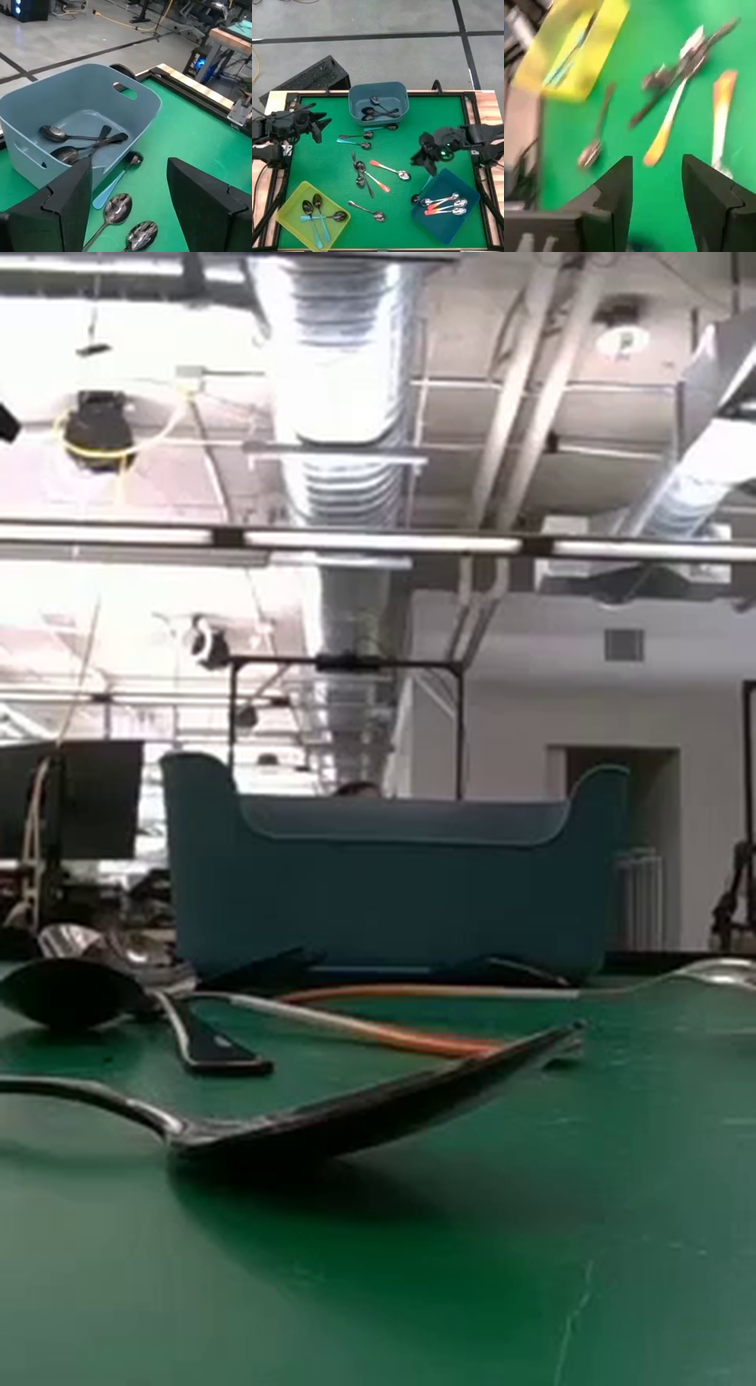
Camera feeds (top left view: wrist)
point-to-point distance the grey-blue bin seen at (79, 120)–pixel (3, 151) - 0.17 metres.
measured depth of pixel (3, 151) - 0.38 metres.
measured distance pixel (74, 240) to pixel (189, 97) - 0.72 metres.
pixel (87, 59) depth - 2.58 metres.
the grey-blue bin seen at (79, 120)-pixel (74, 240) closer to camera - Pixel (74, 240).
pixel (189, 97) depth - 0.75 metres.
Euclidean distance pixel (87, 59) to pixel (71, 55) - 0.18 metres.
